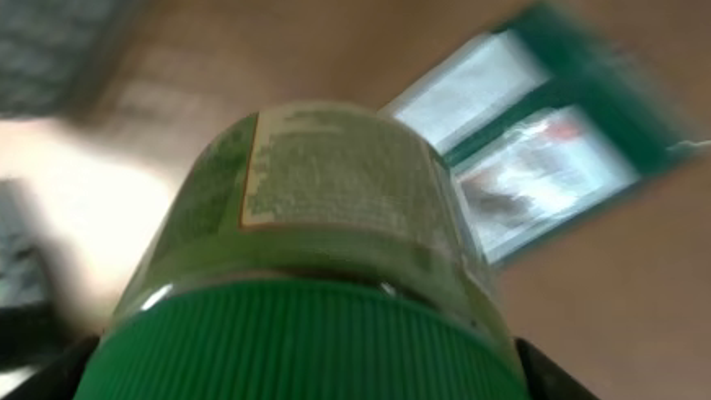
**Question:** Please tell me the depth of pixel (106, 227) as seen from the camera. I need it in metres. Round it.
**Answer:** Somewhere near 0.51 metres.

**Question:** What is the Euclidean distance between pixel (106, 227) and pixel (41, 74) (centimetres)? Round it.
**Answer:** Around 17 centimetres.

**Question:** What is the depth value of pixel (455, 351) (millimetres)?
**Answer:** 68 millimetres or so.

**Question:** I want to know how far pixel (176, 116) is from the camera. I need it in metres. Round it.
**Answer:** Close to 0.49 metres.

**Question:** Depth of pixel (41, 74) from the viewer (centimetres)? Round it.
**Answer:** Somewhere near 48 centimetres.

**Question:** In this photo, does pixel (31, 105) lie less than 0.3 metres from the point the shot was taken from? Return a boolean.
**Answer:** False

